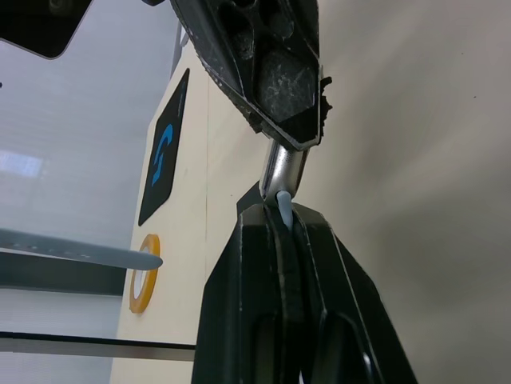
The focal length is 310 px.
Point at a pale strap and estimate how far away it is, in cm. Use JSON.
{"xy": [285, 209], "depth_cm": 8.0}
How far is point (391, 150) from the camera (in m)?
0.13
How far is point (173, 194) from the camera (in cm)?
46.9
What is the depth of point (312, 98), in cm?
6.8
